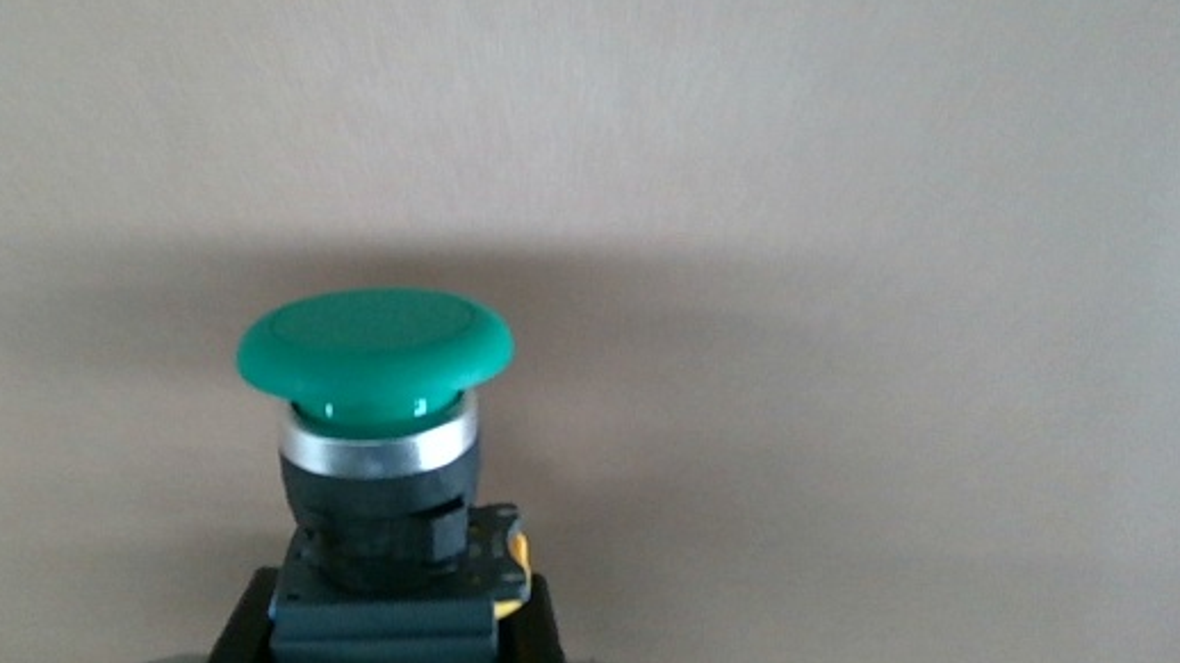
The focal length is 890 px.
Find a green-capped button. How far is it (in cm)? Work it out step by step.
Position in the image: (370, 363)
Opposite edges: (238, 363), (506, 363)
Span in the image = 506 - 238 = 268 px
Actual span ≈ 3.8 cm
Distance = focal length × actual span / span in the image = 890 × 3.8 / 268 = 12.6 cm
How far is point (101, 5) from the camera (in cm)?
19.0
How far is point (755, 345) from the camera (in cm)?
19.4
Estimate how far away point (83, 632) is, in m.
0.210
